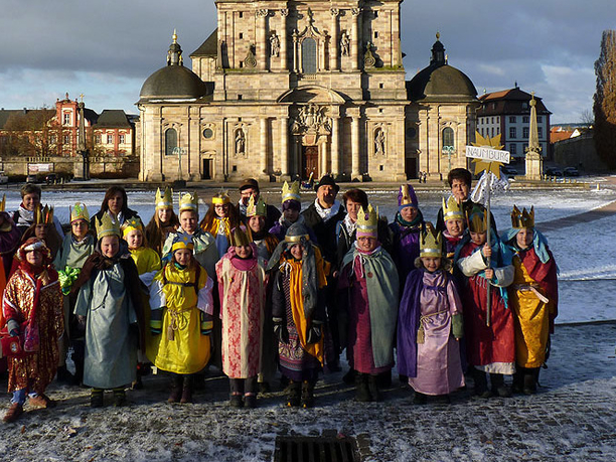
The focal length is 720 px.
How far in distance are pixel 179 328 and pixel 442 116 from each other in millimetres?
50536

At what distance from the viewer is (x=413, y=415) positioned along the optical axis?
660 cm

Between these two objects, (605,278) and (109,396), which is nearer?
(109,396)

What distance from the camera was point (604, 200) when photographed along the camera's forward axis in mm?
36267

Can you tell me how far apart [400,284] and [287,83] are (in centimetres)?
4614

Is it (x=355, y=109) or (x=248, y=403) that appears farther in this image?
(x=355, y=109)

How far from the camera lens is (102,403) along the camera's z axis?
262 inches

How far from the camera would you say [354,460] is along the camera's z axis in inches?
221

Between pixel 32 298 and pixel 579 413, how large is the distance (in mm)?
5042

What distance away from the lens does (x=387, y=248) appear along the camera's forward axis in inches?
291

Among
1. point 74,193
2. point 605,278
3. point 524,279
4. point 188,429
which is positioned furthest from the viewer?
point 74,193

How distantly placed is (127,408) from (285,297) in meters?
1.82

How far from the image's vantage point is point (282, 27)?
51726 millimetres

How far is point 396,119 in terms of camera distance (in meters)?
53.6

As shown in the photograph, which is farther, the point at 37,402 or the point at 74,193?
the point at 74,193

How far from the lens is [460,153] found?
54743 millimetres

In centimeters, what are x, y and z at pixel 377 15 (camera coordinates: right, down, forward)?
(512, -1587, 5332)

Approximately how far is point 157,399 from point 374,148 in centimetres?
4815

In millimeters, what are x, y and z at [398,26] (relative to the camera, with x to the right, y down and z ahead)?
(6584, -15028, 53342)

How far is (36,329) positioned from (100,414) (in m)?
0.96

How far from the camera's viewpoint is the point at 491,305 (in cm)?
709

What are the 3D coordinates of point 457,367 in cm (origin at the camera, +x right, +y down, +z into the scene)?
(141, 130, 694)

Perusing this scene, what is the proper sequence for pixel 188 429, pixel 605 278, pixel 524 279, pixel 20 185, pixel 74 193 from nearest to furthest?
pixel 188 429, pixel 524 279, pixel 605 278, pixel 74 193, pixel 20 185
